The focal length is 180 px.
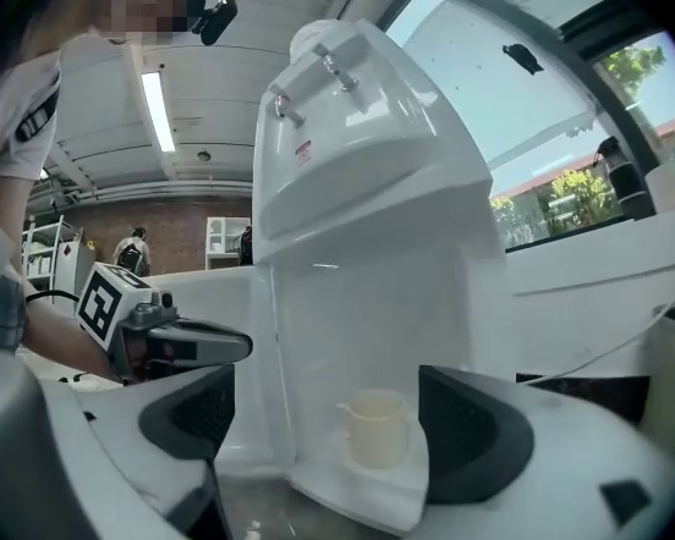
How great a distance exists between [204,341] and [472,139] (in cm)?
30.4

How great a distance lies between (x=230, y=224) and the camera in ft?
10.246

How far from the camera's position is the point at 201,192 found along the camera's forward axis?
3.056 meters

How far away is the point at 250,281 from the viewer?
26.9cm

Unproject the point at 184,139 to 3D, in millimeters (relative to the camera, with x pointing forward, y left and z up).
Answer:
(2155, 2474, 2231)

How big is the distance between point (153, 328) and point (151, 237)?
428.4 centimetres

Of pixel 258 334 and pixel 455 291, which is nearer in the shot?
pixel 455 291

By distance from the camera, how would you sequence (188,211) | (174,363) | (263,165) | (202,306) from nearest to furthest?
1. (174,363)
2. (202,306)
3. (263,165)
4. (188,211)

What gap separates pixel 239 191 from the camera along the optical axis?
3370 mm

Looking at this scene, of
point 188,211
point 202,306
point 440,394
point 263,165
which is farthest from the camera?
point 188,211

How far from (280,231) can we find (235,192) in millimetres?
4048

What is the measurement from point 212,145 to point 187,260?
214.3 centimetres

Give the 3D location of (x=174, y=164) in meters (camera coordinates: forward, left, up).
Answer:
(2.546, 3.055, 2.103)

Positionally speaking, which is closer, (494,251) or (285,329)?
(494,251)

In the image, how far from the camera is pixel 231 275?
259mm

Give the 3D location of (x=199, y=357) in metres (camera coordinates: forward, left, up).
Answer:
(0.131, 0.124, -0.078)

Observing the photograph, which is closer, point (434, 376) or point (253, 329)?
point (434, 376)

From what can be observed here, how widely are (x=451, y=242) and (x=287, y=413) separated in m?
0.360

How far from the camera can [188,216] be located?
9.881 feet

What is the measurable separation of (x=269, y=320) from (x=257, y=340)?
3.7cm

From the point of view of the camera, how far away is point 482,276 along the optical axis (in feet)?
0.545

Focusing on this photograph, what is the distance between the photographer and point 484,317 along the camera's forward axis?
161mm

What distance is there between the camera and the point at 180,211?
2941 mm
